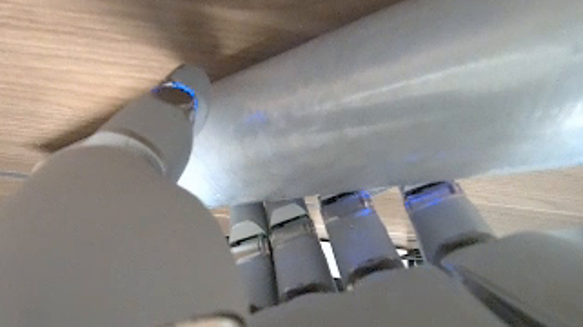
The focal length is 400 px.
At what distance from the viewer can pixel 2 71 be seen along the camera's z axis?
0.13 meters

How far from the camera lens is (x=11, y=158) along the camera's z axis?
22.0 centimetres

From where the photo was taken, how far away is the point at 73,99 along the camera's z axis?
5.95 inches

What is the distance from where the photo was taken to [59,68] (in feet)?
0.43

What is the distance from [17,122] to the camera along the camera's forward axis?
172 millimetres

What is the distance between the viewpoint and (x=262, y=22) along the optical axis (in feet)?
0.37

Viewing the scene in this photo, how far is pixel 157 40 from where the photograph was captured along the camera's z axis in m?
0.12
